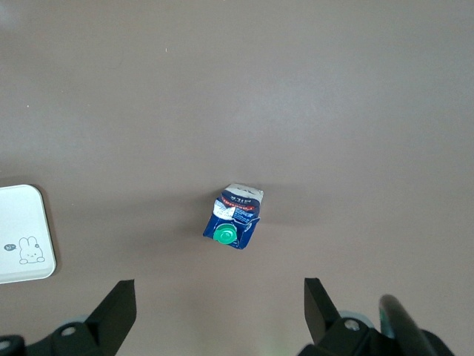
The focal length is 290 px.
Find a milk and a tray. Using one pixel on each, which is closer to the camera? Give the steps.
Milk: pixel (235, 216), depth ~ 43.1 cm
Tray: pixel (22, 223), depth ~ 64.7 cm
Compare the depths: 43.1 < 64.7
Closer to the camera: milk
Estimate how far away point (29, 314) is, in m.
0.686
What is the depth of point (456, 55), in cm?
57.8
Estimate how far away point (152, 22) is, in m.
0.586
